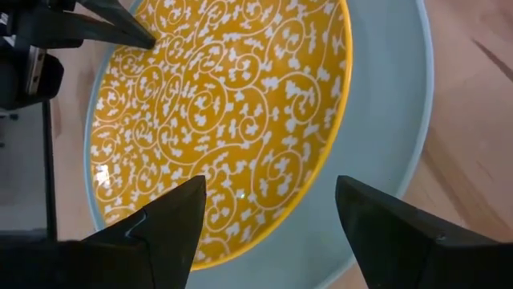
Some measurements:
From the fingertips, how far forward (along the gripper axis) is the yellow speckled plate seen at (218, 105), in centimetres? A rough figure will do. It's 7 cm.
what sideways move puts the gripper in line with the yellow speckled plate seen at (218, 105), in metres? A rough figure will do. Should be 0.03 m to the left.
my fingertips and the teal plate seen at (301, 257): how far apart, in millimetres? 34 mm, roughly.
